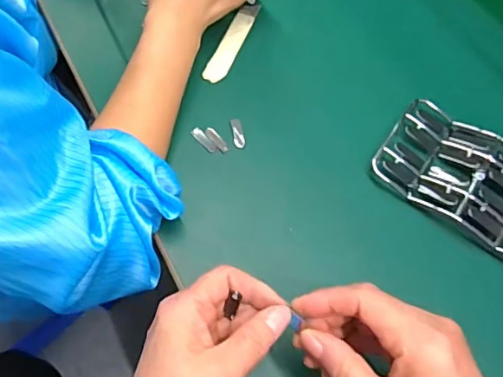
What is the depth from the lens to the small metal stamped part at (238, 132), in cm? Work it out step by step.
Edges: (234, 118), (241, 149)
Actual span across the line of sight ≈ 2.8 cm
Span in pixels = √((241 - 234)² + (149 - 118)²) = 32 px
Focal length ≈ 510 px
Distance = focal length × actual span / span in pixels = 510 × 2.8 / 32 = 44.6 cm
